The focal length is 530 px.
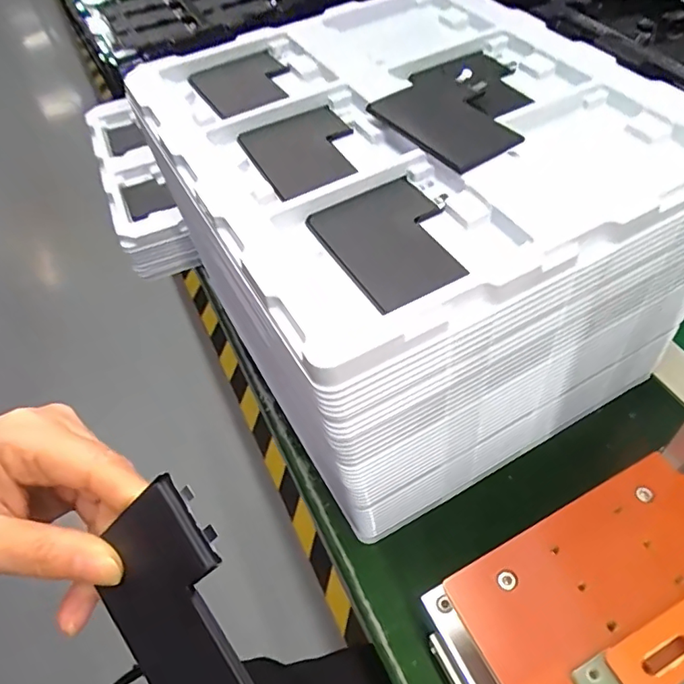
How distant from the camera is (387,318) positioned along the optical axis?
226mm

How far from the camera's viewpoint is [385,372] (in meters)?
0.232

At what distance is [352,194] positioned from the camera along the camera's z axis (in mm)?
297

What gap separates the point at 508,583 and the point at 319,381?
0.428 ft

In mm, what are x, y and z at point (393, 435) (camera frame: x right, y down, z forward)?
(28, 50, 275)

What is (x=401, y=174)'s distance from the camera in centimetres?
30.1

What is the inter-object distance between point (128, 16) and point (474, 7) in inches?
22.58

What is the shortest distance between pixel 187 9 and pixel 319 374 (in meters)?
0.757

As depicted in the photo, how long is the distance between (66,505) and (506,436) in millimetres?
254

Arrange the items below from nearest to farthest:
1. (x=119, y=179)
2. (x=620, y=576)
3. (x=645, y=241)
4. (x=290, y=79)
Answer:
(x=620, y=576) < (x=645, y=241) < (x=290, y=79) < (x=119, y=179)

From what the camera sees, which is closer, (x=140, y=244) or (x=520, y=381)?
(x=520, y=381)

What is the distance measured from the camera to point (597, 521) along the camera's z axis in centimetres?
24.4

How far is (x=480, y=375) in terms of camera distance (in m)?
0.275

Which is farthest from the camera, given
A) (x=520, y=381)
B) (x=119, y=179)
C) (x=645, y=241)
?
(x=119, y=179)

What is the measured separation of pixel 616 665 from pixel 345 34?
1.473 feet

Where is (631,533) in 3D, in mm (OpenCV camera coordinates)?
(143, 94, 238)

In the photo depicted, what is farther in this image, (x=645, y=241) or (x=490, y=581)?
(x=645, y=241)

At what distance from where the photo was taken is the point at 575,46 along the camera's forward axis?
36.3cm

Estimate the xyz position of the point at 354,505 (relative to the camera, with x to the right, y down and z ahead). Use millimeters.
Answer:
(8, 99, 313)

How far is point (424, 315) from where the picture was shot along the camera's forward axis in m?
0.227

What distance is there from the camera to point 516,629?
0.221 metres

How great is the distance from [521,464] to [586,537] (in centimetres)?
14.8

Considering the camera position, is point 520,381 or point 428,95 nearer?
point 520,381
